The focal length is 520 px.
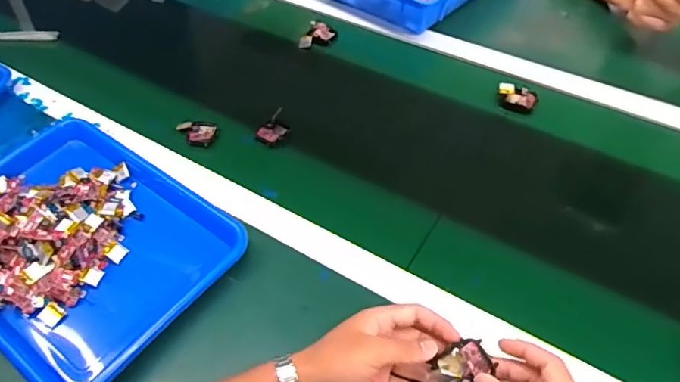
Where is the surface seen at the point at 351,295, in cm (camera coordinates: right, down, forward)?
(1.1, 10.9, 53.9)

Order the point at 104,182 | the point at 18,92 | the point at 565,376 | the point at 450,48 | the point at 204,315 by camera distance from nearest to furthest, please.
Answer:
the point at 565,376
the point at 204,315
the point at 104,182
the point at 18,92
the point at 450,48

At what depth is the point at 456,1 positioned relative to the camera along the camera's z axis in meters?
0.879

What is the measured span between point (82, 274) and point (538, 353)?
434 millimetres

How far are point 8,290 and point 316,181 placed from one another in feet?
1.180

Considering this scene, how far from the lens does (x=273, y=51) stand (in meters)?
1.294

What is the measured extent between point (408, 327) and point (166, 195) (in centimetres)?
33.0

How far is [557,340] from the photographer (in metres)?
0.578

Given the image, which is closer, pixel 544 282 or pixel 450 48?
pixel 544 282

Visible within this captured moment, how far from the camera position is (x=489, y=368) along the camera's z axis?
44.2 cm

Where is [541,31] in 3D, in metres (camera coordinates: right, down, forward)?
(0.320, -0.257, 0.899)

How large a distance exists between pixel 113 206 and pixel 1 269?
13.1 centimetres

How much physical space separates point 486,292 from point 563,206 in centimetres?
61.9

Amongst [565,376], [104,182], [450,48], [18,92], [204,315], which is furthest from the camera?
[450,48]

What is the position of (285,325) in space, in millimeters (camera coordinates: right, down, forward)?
(-57, 137, 520)

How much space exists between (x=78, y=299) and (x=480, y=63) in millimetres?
684

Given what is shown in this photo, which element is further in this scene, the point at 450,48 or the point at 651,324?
the point at 450,48

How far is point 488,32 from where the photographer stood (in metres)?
0.891

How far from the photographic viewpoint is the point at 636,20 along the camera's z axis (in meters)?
0.816

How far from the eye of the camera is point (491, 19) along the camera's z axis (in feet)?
3.000

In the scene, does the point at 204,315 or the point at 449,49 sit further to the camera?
the point at 449,49

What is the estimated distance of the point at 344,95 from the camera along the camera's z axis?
34.43 inches

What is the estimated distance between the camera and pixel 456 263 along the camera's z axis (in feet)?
1.962
